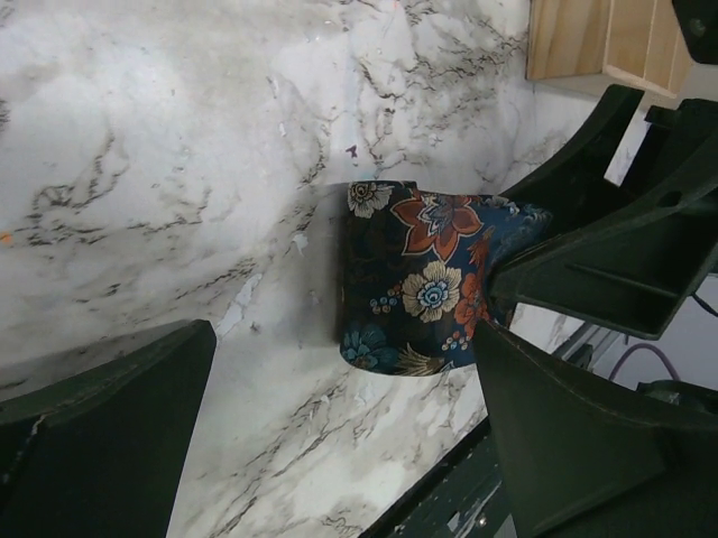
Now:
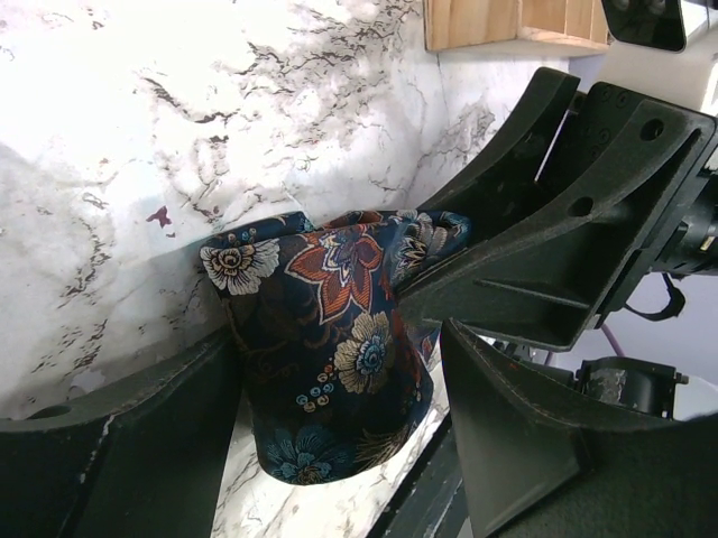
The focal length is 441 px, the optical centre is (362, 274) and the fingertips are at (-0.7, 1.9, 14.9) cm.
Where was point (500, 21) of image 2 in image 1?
[589, 59]
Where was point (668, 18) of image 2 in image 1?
out of view
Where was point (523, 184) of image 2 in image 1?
[594, 179]
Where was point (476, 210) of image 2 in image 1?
[550, 200]
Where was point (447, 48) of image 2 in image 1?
[542, 78]
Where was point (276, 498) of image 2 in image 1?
[377, 391]
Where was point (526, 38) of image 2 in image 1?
[609, 74]
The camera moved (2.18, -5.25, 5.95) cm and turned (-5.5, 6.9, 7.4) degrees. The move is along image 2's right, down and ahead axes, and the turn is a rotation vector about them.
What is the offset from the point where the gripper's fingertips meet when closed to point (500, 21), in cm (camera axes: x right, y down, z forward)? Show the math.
In image 1: (589, 59)
Lens distortion: small
With the camera's turn undone = (589, 59) rotated by (5.5, -6.9, -7.4) degrees = (504, -8)
Disparity in y = -8 - 21 = -29 px
Pixels from centre = -8 - 274 = -282 px
Depth = (focal length * move down - pixels from centre * move ahead) / disparity = (441 * (-5.25) - (-282) * 5.95) / (-29) = (-2315.25 - (-1677.9)) / (-29) = -637.35 / (-29) = 22.0 cm
Right of the camera = (x - centre x) * depth / focal length = (500 - 362) * 22.0 / 441 = 6.9 cm
Down from the camera = (y - centre y) * depth / focal length = (21 - 274) * 22.0 / 441 = -12.6 cm
Offset = (right, down, depth) - fingertips = (6.9, -12.6, 22.0) - (-0.7, 1.9, 14.9) = (7.6, -14.5, 7.1) cm
Between the fingers? no
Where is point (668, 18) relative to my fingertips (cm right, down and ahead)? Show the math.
In image 1: out of view, so can't triangulate
Depth ≈ 16.3 cm
Right of the camera ≈ 11.4 cm
Down from the camera ≈ -9.6 cm
Offset = (right, down, depth) - fingertips = (11.4, -9.6, 16.3) - (-0.7, 1.9, 14.9) = (12.1, -11.5, 1.4) cm
Between the fingers? no
